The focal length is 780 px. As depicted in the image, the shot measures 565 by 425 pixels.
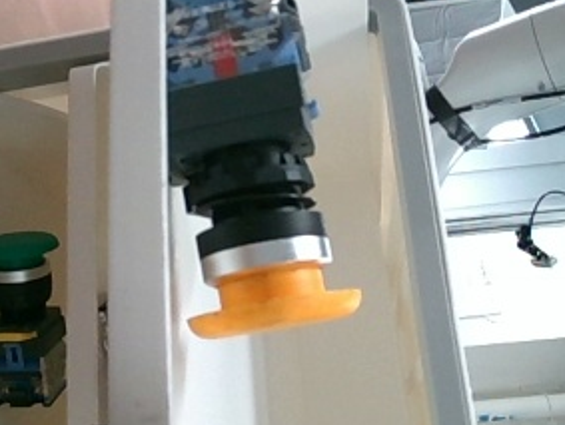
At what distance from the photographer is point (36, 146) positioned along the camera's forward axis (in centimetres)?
37.0

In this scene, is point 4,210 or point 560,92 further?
point 560,92

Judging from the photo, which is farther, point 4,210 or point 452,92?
point 452,92

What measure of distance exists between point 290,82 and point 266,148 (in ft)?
0.049

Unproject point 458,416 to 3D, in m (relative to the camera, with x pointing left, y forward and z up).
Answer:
(-0.058, 0.273, -0.069)

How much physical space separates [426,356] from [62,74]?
0.194 meters

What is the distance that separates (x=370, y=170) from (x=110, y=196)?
7.10 inches

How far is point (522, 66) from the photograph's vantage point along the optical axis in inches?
31.31

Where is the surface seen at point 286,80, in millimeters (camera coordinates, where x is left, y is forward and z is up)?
(0, 162, 28)

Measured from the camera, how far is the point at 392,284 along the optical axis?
298 mm

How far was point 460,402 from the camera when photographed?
274 millimetres

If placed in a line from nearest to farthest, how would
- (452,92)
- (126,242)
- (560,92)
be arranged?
1. (126,242)
2. (560,92)
3. (452,92)

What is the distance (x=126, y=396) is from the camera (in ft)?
0.448

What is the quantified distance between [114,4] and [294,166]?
0.168ft

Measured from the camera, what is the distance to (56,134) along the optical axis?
369mm

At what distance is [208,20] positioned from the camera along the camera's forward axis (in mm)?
165

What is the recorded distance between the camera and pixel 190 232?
0.197 meters

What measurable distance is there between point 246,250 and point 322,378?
13.6 centimetres

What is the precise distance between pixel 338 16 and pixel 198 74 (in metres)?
0.144

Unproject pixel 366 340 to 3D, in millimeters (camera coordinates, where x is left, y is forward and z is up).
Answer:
(-30, 293, -47)

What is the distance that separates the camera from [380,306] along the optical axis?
297 millimetres

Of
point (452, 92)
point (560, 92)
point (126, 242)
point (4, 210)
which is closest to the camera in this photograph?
point (126, 242)
